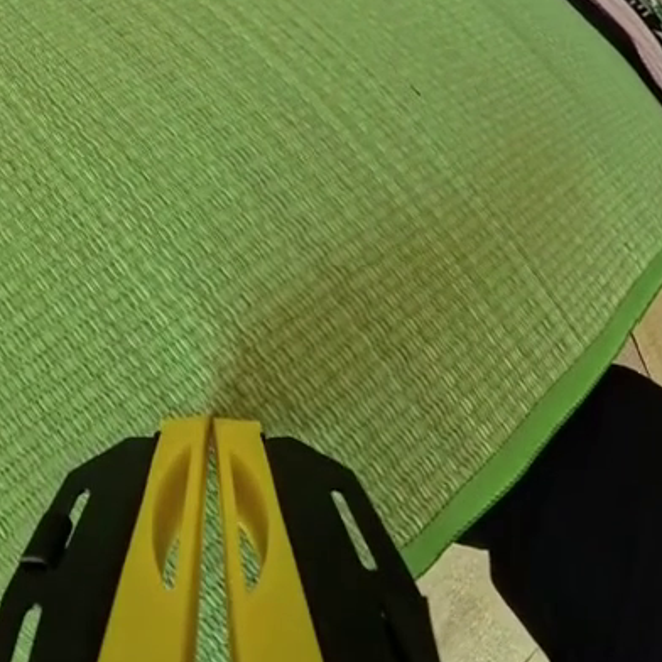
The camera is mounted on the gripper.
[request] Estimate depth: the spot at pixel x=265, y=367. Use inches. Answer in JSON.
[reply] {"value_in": 7.4}
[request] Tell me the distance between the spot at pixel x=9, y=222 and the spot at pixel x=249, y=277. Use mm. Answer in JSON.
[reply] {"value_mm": 105}
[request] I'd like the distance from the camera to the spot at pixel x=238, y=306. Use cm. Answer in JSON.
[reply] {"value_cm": 19.2}
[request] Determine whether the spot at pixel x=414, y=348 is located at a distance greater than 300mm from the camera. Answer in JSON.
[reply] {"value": false}
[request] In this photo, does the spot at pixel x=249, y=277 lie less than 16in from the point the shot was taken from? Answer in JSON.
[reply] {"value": true}
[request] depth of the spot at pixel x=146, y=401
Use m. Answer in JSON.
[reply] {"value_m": 0.167}
